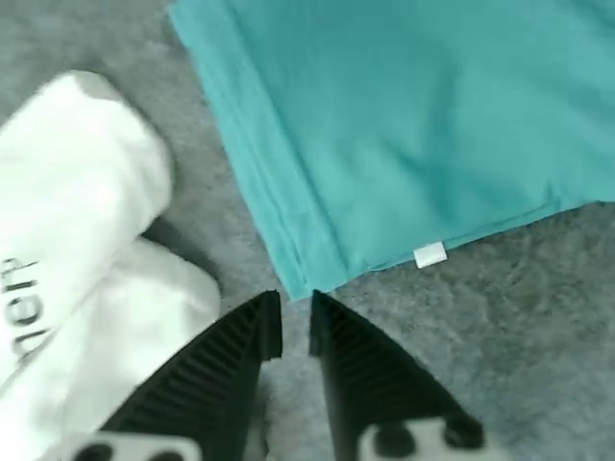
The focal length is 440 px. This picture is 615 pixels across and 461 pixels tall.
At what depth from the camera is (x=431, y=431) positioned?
0.252 feet

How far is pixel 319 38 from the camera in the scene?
0.152 meters

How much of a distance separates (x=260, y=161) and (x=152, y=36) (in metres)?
0.058

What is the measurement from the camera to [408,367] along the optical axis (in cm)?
9.8

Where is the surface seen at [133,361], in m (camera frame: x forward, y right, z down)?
(0.165, -0.062, 0.051)

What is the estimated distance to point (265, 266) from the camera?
199 mm

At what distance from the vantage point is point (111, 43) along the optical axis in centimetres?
15.6

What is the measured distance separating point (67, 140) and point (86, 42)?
0.035m

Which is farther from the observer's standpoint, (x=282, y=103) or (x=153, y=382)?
(x=282, y=103)

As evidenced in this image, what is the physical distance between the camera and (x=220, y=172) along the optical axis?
0.178 m

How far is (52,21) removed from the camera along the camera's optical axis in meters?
0.153

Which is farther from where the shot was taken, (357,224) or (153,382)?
(357,224)

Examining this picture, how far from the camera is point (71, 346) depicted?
0.511 feet

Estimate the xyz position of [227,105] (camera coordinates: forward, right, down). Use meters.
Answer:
(0.163, -0.027, -0.045)

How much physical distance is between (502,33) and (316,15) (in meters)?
0.065

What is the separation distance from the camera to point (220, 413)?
3.31 inches

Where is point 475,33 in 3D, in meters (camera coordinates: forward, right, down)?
(0.152, 0.061, -0.067)

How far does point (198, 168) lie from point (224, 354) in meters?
0.095

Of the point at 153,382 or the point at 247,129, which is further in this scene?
the point at 247,129

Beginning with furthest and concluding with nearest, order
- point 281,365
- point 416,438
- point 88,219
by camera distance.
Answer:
point 281,365, point 88,219, point 416,438

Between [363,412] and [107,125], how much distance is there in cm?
13.0

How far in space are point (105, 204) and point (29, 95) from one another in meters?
0.052

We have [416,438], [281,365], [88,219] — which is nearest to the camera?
[416,438]
